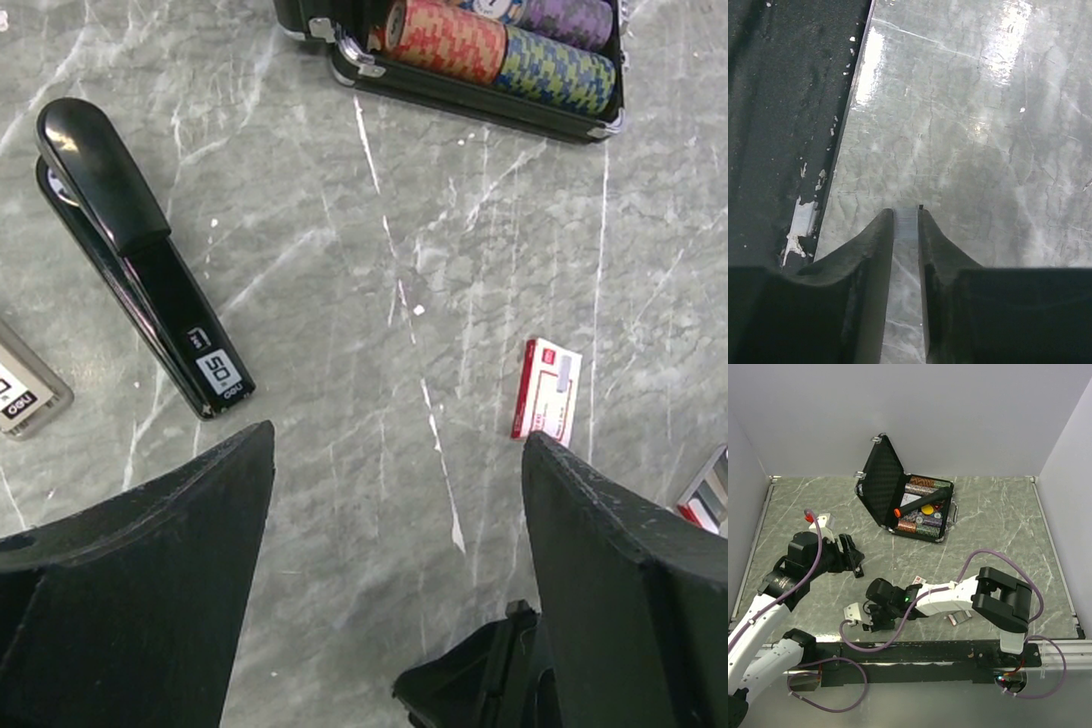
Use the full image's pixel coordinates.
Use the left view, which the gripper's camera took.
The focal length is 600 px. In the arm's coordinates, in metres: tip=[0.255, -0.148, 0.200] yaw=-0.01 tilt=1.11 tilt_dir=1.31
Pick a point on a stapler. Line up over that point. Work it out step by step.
Stapler: pixel (135, 251)
Spot straight below the gripper: (254, 453)
Offset right in the picture ≈ -0.066 m
Offset up in the picture ≈ 0.081 m
Picture right, in the arm's axes = (cos(yaw), sin(yaw)) = (cos(-0.01), sin(-0.01)) = (1.000, -0.010)
Picture up, in the arm's axes = (-sin(yaw), cos(yaw)) = (0.010, 1.000)
Move = offset right × picture right + offset up × picture up = -0.066 × (1.000, -0.010) + 0.081 × (0.010, 1.000) = (-0.065, 0.082) m
Target = tip + move = (0.255, -0.148) + (-0.065, 0.082) = (0.190, -0.066) m
Length of the move = √((-0.065)² + 0.082²) = 0.105 m
Already lined up (within 0.02 m)? 0.105 ≥ 0.02, so no
